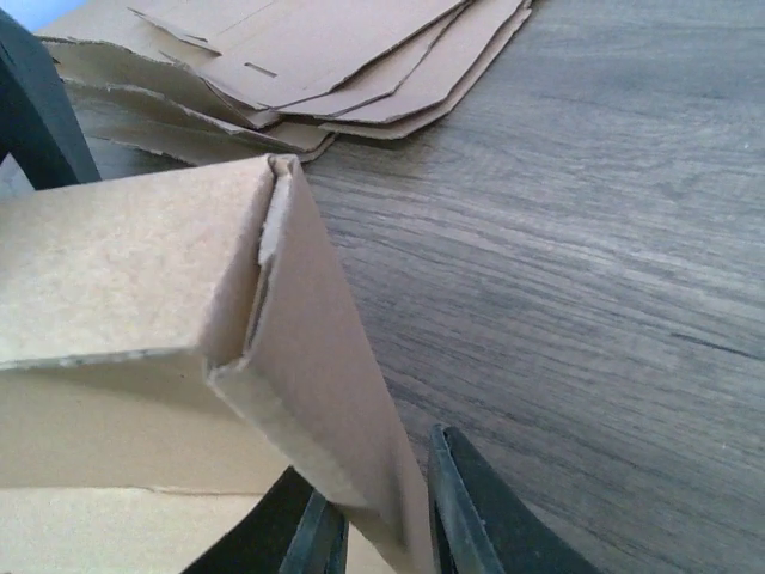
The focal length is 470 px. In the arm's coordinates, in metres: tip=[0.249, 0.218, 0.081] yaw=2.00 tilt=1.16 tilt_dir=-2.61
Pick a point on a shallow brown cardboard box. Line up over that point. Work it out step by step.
Shallow brown cardboard box: pixel (195, 254)
Spot straight below the gripper: (387, 455)
Error right in the picture ≈ -0.009 m
Error up in the picture ≈ 0.001 m
Picture right, in the arm's axes = (cos(yaw), sin(yaw)) = (cos(2.00), sin(2.00)) = (-0.416, 0.909)
Picture up, in the arm's axes = (-sin(yaw), cos(yaw)) = (-0.909, -0.416)
Move = error right × picture right + error up × picture up = -0.009 × (-0.416, 0.909) + 0.001 × (-0.909, -0.416) = (0.003, -0.009) m
New position = tip + move = (0.249, 0.218) + (0.003, -0.009) = (0.252, 0.209) m
Distance to move = √(0.003² + (-0.009)²) = 0.009 m
Lined up to begin with (within 0.02 m)? 0.009 < 0.02, so yes
